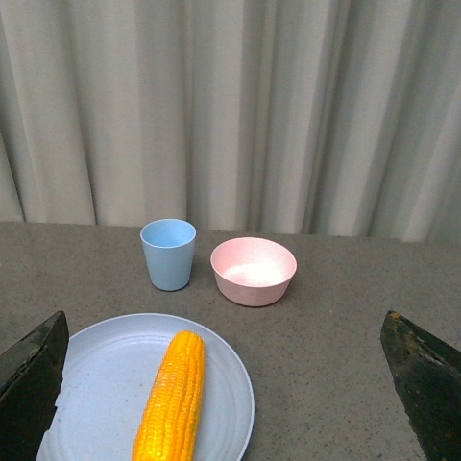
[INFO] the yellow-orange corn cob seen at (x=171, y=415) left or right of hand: left
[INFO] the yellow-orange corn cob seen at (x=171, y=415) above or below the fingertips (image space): below
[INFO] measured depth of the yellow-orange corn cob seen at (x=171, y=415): 32.3 centimetres
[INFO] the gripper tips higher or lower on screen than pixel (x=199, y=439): higher
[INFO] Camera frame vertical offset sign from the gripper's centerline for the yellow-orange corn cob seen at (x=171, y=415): down
